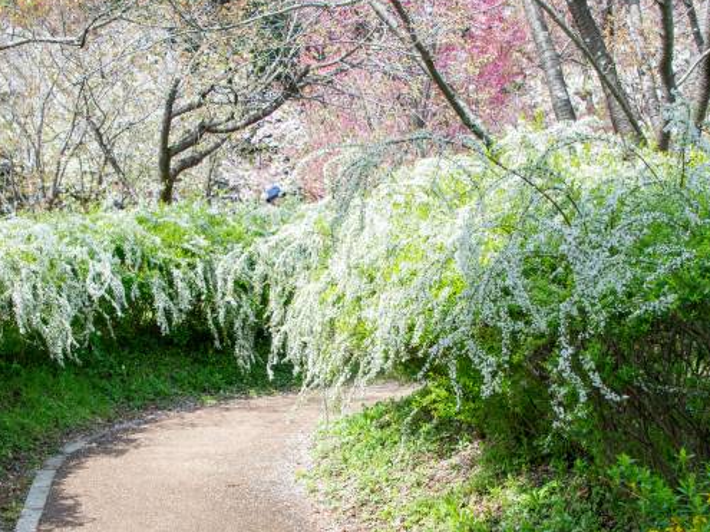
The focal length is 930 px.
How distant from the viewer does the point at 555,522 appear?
4556 mm

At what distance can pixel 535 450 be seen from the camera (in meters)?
5.37

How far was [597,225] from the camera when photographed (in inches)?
152

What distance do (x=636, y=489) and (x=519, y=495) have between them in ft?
6.08

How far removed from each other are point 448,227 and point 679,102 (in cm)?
127

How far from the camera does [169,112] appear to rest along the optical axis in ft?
41.6

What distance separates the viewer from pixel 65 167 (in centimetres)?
1403

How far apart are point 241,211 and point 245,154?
741cm

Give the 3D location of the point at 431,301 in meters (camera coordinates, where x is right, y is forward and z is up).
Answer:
(0.38, 4.63, -0.18)

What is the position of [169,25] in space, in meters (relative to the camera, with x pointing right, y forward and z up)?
(-2.39, 12.19, 3.09)

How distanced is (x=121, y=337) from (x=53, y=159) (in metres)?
5.37

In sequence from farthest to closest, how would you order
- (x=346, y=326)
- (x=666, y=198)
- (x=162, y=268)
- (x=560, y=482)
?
(x=162, y=268)
(x=346, y=326)
(x=560, y=482)
(x=666, y=198)

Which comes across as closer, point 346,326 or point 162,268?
point 346,326

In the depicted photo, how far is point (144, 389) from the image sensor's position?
9.61 m

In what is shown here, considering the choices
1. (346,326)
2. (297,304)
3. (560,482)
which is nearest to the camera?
(560,482)

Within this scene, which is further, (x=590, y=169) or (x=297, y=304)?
(x=297, y=304)

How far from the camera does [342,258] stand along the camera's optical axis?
5.99 metres

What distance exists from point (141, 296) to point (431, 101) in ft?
15.0

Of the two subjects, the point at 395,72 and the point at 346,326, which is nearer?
the point at 346,326

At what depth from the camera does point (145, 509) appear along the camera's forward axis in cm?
600

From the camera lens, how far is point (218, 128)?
519 inches

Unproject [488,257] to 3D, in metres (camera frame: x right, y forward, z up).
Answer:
(0.61, 4.26, 0.04)

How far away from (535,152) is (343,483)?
287 cm
